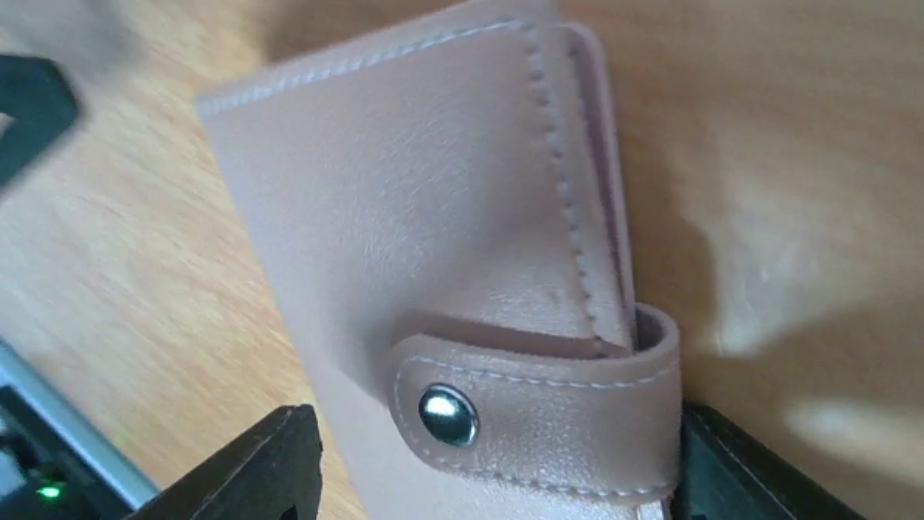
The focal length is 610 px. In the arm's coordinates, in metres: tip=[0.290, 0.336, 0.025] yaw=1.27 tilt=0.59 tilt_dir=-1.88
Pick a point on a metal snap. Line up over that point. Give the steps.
Metal snap: pixel (450, 418)
Going straight down, the gripper lands at: (495, 436)
Gap right in the picture ~ 0.000 m
Gap up in the picture ~ 0.013 m
Picture right, in the arm's axes = (cos(yaw), sin(yaw)) = (cos(1.27), sin(1.27)) = (0.296, 0.955)
Picture up, in the arm's axes = (-sin(yaw), cos(yaw)) = (-0.955, 0.296)
Move = gap right * picture right + gap up * picture up = 0.000 * (0.296, 0.955) + 0.013 * (-0.955, 0.296) = (-0.012, 0.004) m
Target = tip + move = (0.290, 0.336) + (-0.012, 0.004) = (0.278, 0.340) m
Length of the move = sqrt((-0.012)**2 + 0.004**2) = 0.013 m
Lined up before moving (within 0.02 m)? 0.013 < 0.02, so yes
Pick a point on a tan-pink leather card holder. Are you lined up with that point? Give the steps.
Tan-pink leather card holder: pixel (422, 169)
Going straight down, the gripper lands at: (495, 436)
Gap right in the picture ~ -0.008 m
Gap up in the picture ~ 0.045 m
Picture right, in the arm's axes = (cos(yaw), sin(yaw)) = (cos(1.27), sin(1.27)) = (0.296, 0.955)
Picture up, in the arm's axes = (-sin(yaw), cos(yaw)) = (-0.955, 0.296)
Move = gap right * picture right + gap up * picture up = -0.008 * (0.296, 0.955) + 0.045 * (-0.955, 0.296) = (-0.045, 0.006) m
Target = tip + move = (0.290, 0.336) + (-0.045, 0.006) = (0.245, 0.342) m
Length of the move = sqrt((-0.045)**2 + 0.006**2) = 0.045 m
Lined up (within 0.02 m)? 0.045 >= 0.02, so no
